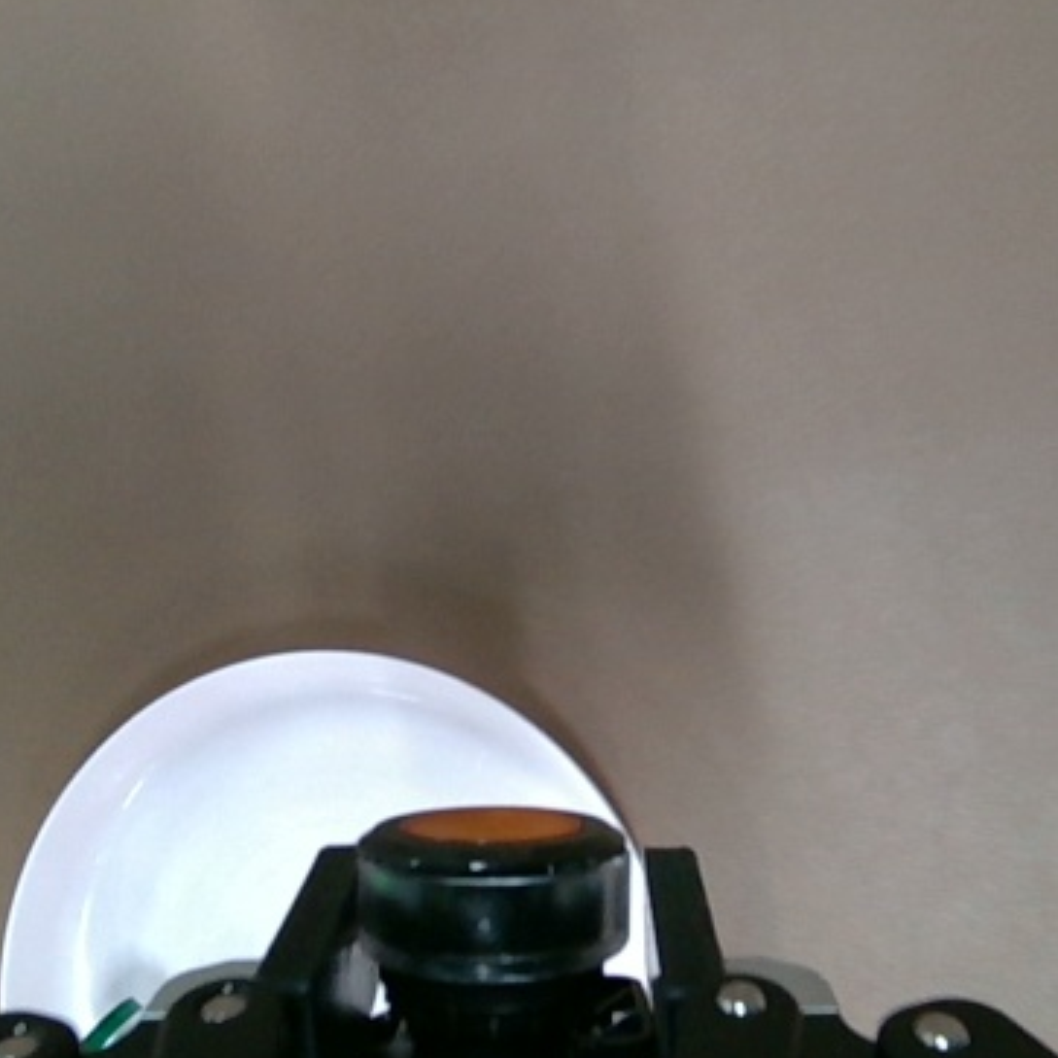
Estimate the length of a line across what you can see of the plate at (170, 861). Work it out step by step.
Physical span ≈ 14.9 cm
Opposite edges: (12, 902), (514, 714)
Apparent span = sqrt((514 - 12)^2 + (902 - 714)^2) = 536 px
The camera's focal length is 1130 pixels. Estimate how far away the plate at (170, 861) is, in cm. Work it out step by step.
Depth = focal length * physical span / apparent span = 1130 * 14.9 / 536 = 31.4 cm
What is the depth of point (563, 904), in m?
0.126
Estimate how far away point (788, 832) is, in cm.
29.9
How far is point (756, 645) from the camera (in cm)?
30.4
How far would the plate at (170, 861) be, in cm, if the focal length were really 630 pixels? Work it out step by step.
Depth = focal length * physical span / apparent span = 630 * 14.9 / 536 = 17.5 cm
